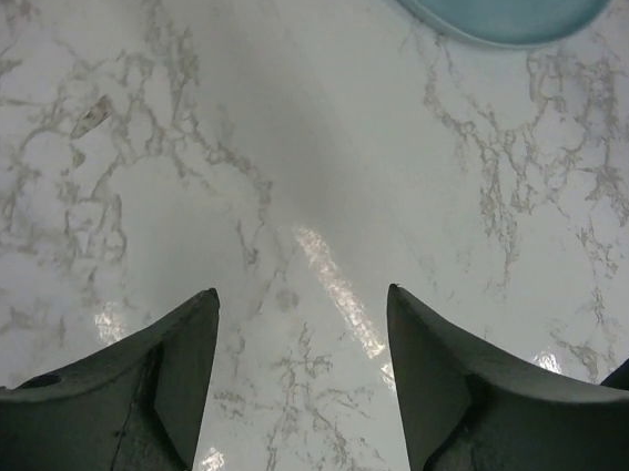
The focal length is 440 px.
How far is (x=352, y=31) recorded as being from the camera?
25.1 cm

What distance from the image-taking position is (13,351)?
19.9 cm

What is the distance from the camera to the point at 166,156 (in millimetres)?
222

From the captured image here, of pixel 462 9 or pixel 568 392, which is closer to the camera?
pixel 568 392

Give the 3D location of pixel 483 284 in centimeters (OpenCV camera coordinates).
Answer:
(10.4, 3.0, 27.0)

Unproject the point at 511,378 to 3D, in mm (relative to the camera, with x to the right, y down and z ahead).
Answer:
(34, 25, 74)

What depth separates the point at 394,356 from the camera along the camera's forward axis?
137 mm

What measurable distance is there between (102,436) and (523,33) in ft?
1.035

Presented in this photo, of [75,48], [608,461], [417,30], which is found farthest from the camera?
[417,30]

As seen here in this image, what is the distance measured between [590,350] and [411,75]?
21.8 centimetres

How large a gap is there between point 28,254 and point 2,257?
0.011m

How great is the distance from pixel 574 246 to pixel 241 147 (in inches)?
8.91

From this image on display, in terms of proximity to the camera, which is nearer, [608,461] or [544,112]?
[608,461]

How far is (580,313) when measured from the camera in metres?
0.291

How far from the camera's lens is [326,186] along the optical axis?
24.4 cm

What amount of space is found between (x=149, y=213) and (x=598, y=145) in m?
0.293

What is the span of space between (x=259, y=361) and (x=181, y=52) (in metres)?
0.168

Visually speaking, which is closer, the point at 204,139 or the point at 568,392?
the point at 568,392

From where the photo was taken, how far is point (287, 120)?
0.239 metres

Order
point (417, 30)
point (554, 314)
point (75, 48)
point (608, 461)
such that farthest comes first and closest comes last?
point (554, 314)
point (417, 30)
point (75, 48)
point (608, 461)

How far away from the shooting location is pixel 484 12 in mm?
275

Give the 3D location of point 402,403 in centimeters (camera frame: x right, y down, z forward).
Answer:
(2.6, 5.0, 12.7)

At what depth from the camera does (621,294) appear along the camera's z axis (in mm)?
301
